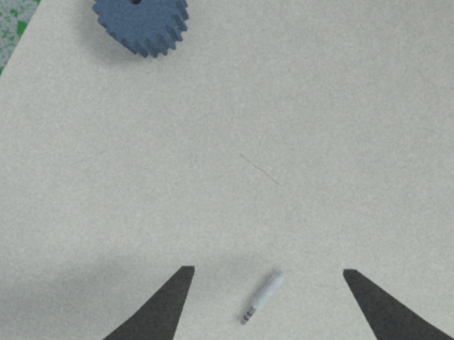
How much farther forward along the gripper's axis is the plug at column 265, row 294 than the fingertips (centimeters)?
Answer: 3 cm
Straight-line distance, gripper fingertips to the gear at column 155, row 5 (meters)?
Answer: 0.13 m
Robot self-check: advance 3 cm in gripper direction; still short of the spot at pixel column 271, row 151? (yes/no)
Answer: yes
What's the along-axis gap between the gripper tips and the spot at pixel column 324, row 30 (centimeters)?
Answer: 4 cm
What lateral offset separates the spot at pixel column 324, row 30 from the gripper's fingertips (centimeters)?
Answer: right by 3 cm
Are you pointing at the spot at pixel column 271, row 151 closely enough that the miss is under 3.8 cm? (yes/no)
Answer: no
